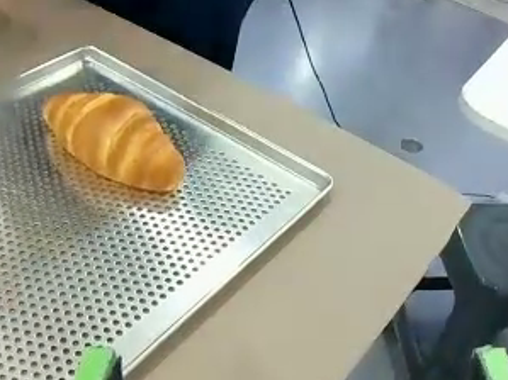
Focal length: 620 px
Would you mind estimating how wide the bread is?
2.5 inches
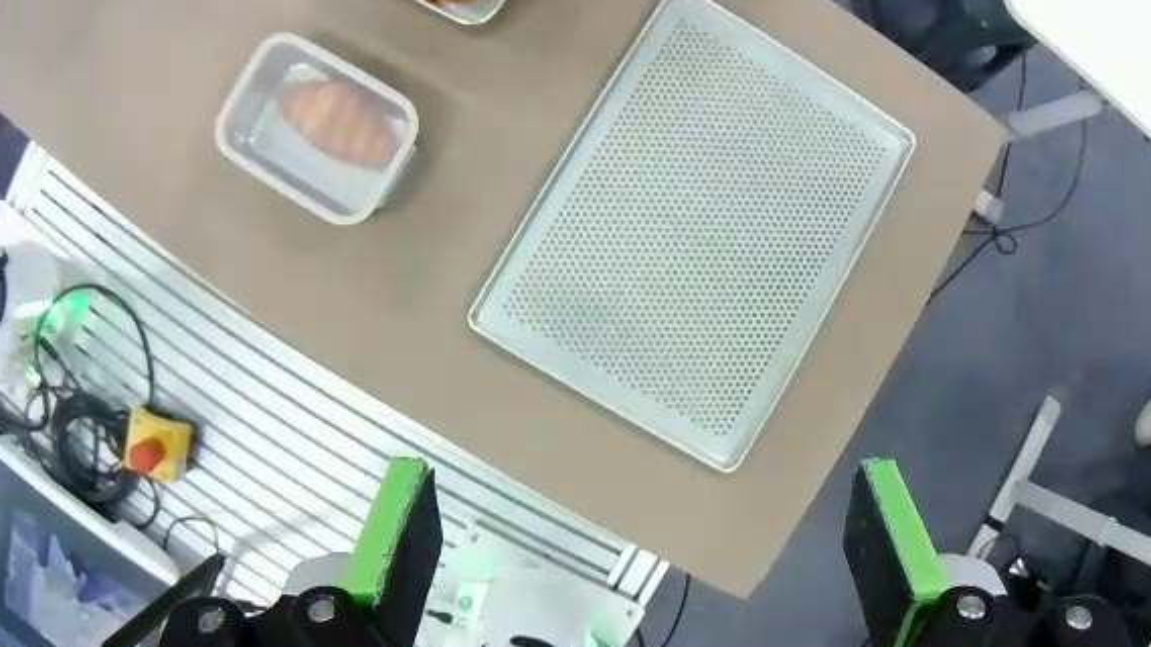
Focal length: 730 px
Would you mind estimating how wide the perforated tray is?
12.0 inches
